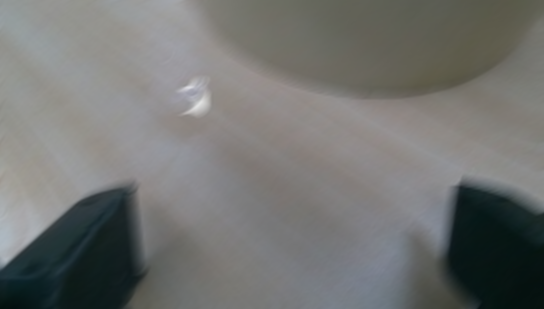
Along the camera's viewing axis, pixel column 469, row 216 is 8 centimetres out.
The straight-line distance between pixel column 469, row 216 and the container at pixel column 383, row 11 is 5 centimetres.
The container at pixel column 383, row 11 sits 10 centimetres from the camera.
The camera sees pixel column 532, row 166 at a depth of 12 centimetres.
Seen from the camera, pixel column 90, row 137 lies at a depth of 12 centimetres.
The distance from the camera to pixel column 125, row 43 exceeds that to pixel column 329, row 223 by 3 centimetres.
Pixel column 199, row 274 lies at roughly 10 centimetres from the camera.
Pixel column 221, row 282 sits 10 centimetres from the camera.
